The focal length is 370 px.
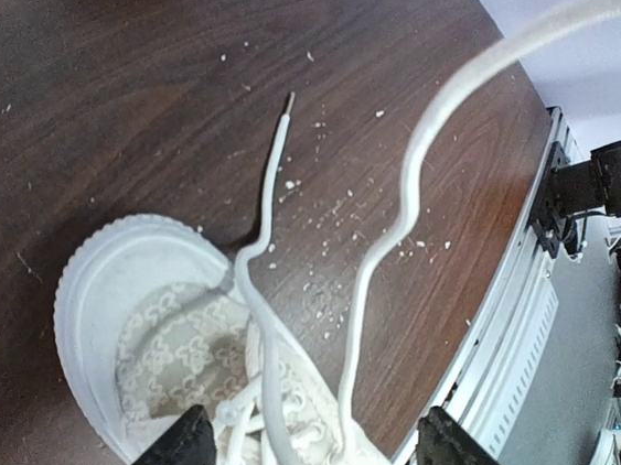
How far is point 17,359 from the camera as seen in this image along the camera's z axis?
127mm

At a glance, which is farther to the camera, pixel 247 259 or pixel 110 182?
pixel 247 259

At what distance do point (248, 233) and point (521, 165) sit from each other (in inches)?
13.76

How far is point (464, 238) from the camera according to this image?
30.1 centimetres

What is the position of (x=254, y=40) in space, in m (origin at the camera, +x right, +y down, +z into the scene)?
(-0.038, -0.128, 0.224)

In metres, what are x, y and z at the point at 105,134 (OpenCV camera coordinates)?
(-0.106, -0.050, 0.167)

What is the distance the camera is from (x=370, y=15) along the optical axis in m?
0.293

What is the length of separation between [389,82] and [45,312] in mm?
288

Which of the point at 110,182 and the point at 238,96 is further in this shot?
the point at 238,96

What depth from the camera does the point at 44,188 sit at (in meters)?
0.148

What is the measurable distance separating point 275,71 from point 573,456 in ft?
2.031

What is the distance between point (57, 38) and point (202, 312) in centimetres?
17.4

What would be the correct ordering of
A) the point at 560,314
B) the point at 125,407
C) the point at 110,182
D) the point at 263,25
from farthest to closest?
the point at 560,314, the point at 263,25, the point at 110,182, the point at 125,407

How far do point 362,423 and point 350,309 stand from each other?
77 mm

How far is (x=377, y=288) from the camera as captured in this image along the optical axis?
0.241 metres

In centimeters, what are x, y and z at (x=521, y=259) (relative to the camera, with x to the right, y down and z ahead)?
(22.3, 2.8, 34.9)

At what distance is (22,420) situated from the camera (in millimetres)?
122

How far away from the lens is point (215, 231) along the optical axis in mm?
191

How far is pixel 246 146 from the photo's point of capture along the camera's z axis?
0.209 m

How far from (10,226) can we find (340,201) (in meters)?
0.190

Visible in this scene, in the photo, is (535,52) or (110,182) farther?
(535,52)

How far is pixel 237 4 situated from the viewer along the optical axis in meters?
0.222

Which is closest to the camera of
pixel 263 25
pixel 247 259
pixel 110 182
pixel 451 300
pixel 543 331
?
pixel 110 182
